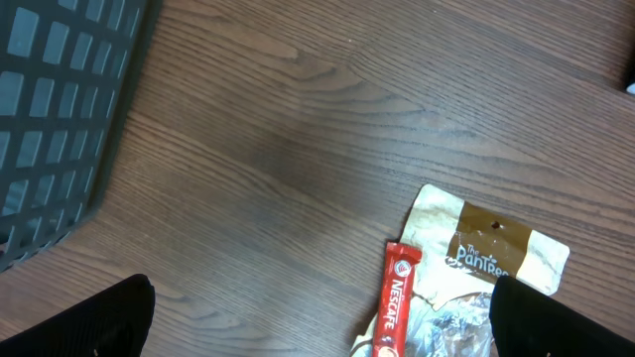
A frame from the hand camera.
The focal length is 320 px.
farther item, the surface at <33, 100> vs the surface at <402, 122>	surface at <402, 122>
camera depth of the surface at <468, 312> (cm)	30.7
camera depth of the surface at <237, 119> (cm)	32.1
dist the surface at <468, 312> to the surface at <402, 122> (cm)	19.4
